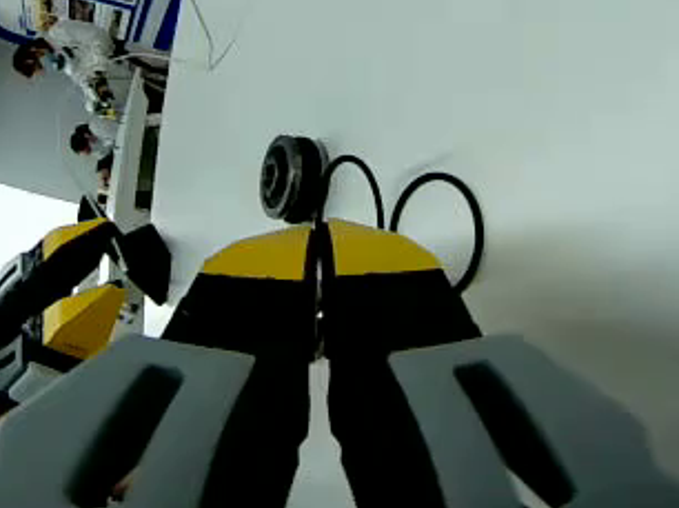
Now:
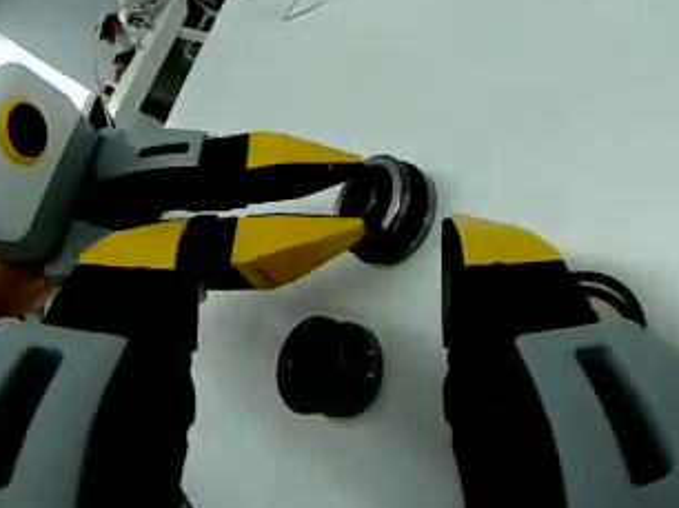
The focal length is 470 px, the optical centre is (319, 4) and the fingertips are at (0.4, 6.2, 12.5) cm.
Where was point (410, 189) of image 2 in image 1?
[301, 154]
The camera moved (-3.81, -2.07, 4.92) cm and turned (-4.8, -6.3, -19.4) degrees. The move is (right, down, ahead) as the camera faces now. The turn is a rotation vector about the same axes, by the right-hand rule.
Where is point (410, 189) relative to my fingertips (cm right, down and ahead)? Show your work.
Match in image 1: (301, 154)
Lens distortion: too large to triangulate
Depth by eye ~ 15.9 cm
Right of the camera ~ 3.3 cm
Down from the camera ~ 6.7 cm
From the fingertips = (right, down, depth) - fingertips = (3.3, 6.7, 15.9) - (0.4, 6.2, 12.5) = (2.9, 0.5, 3.4) cm
Would the fingertips close on that exact spot? no
